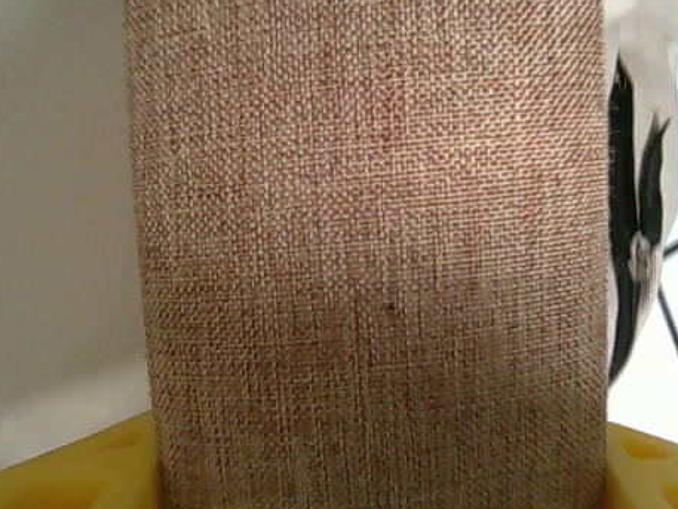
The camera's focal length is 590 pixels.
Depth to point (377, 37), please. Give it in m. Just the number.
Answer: 0.066
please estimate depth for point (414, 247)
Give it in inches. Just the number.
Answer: 2.6
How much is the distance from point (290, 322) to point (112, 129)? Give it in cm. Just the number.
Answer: 12.3
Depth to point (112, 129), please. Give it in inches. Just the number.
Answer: 6.6
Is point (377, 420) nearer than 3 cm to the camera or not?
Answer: No.
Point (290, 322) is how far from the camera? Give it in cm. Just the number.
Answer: 6.9
